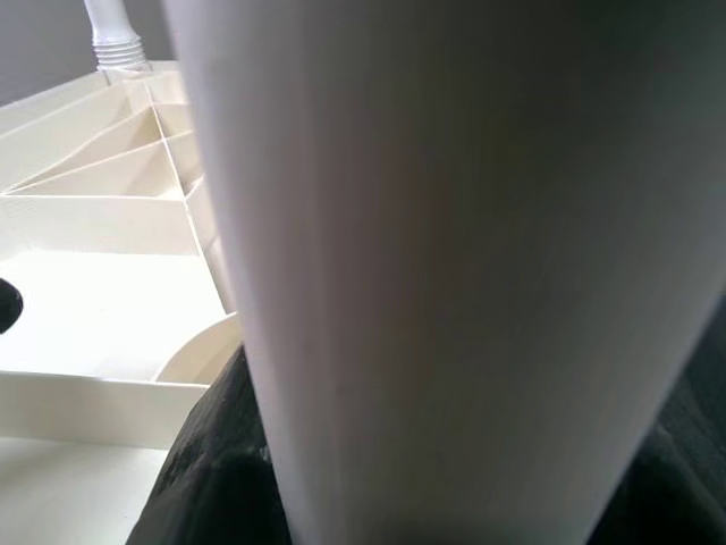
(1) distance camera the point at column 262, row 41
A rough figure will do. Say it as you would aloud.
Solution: forty-four millimetres
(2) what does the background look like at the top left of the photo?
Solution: it's a plain grey surface.
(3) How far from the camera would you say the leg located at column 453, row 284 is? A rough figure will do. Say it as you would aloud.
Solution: fifty millimetres
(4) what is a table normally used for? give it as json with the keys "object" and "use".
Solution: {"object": "table", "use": "holding things up at a handy height"}
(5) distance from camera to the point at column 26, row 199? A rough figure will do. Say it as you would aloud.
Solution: two hundred sixty-one millimetres
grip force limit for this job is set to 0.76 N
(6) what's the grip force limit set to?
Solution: 0.76 N
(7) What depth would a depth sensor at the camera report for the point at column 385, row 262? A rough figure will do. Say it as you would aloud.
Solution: fifty millimetres
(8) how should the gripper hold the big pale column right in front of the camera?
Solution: firmly around its sides
